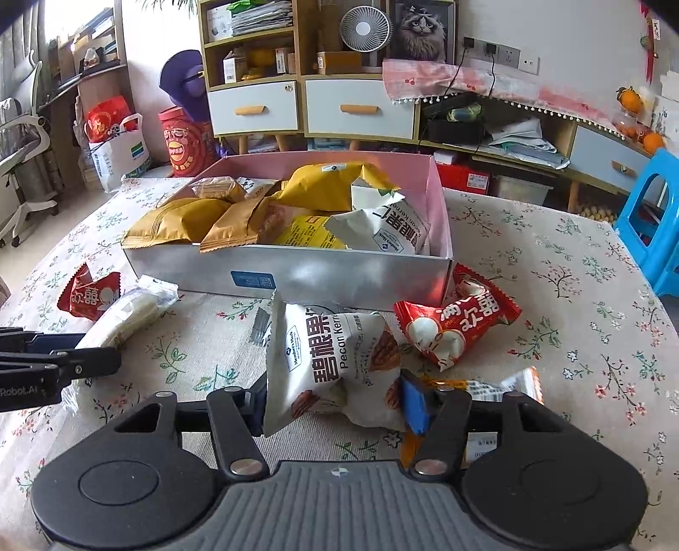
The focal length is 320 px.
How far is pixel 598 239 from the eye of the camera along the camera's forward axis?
29.1cm

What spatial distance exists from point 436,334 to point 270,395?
0.345ft

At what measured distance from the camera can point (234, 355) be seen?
18.6 centimetres

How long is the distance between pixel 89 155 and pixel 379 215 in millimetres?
1909

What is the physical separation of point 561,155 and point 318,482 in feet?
3.82

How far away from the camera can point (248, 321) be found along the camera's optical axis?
207 mm

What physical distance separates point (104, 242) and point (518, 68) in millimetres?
1372

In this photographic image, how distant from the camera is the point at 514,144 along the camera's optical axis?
0.83m

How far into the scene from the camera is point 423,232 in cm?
20.8

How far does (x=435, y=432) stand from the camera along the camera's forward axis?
6.9 cm

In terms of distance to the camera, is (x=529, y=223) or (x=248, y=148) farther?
(x=248, y=148)

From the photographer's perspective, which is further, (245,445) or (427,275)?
(427,275)

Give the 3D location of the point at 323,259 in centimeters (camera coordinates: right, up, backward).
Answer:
(-1.1, 2.4, -18.5)

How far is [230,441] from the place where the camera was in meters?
0.07

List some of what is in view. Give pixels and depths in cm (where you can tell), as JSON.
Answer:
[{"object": "white pecan pack", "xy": [335, 356], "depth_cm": 11.6}, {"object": "orange-white packet", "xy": [501, 386]}, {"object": "red candy pack", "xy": [458, 322], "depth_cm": 17.2}]

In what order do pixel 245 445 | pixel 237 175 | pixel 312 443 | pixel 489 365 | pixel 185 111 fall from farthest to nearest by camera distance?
pixel 185 111 → pixel 237 175 → pixel 489 365 → pixel 312 443 → pixel 245 445

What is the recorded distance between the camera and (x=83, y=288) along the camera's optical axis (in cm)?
19.0

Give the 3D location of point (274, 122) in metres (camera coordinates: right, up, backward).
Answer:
(-0.239, 0.634, -0.984)
